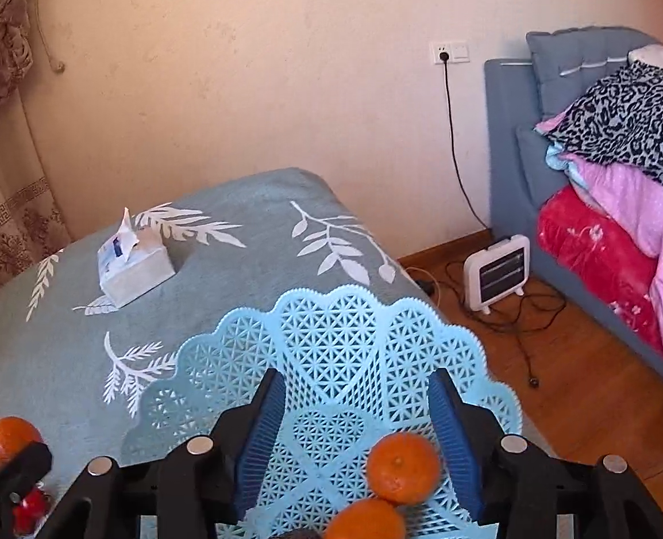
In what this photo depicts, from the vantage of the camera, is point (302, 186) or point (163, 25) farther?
point (163, 25)

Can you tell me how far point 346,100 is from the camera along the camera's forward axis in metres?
1.136

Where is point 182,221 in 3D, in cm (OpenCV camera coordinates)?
(-23.7, -7.7, 52.3)

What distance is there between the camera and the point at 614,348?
943 mm

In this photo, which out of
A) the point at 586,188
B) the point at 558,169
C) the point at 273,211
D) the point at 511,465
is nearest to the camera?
the point at 511,465

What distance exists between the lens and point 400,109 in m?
1.199

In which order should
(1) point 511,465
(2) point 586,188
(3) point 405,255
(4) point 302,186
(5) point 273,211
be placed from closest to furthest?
(1) point 511,465
(5) point 273,211
(4) point 302,186
(2) point 586,188
(3) point 405,255

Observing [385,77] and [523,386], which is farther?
[385,77]

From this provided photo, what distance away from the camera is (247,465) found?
7.6cm

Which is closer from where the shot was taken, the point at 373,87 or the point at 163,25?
the point at 163,25

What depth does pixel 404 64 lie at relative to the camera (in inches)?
44.02

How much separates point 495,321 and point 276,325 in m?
1.182

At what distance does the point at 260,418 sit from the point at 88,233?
4.282 feet

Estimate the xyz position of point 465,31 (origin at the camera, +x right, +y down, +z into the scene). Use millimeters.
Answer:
(509, -951, 1095)

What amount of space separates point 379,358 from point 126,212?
415mm

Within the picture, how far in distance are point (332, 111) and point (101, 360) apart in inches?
42.52

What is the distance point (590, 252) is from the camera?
0.962m

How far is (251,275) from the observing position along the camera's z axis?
14.74 inches

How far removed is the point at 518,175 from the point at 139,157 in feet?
4.630

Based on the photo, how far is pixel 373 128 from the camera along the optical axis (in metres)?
1.210

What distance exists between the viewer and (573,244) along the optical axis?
1.037 metres

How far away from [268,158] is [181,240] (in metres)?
0.753

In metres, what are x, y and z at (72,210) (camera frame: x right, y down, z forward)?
(-0.926, -0.223, 1.000)
